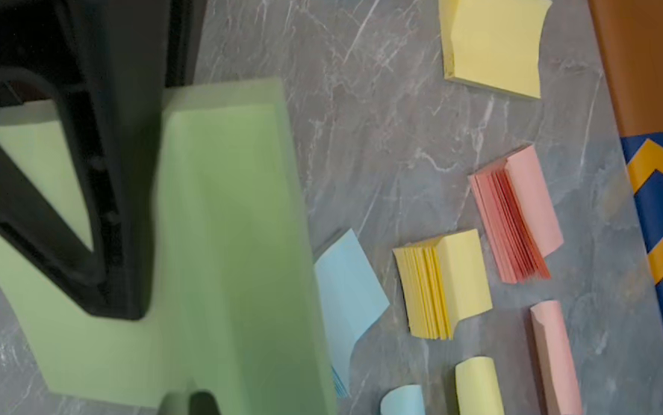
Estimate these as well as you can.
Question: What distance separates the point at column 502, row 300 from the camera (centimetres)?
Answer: Somewhere near 42.9 centimetres.

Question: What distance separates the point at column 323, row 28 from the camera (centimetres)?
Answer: Somewhere near 33.5 centimetres.

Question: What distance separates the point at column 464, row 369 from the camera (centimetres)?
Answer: Somewhere near 39.3 centimetres.

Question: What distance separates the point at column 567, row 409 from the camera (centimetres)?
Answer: Somewhere near 45.2 centimetres.

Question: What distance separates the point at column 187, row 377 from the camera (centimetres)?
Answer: Somewhere near 10.9 centimetres.

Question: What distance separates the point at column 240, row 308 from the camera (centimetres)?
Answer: Somewhere near 10.1 centimetres.

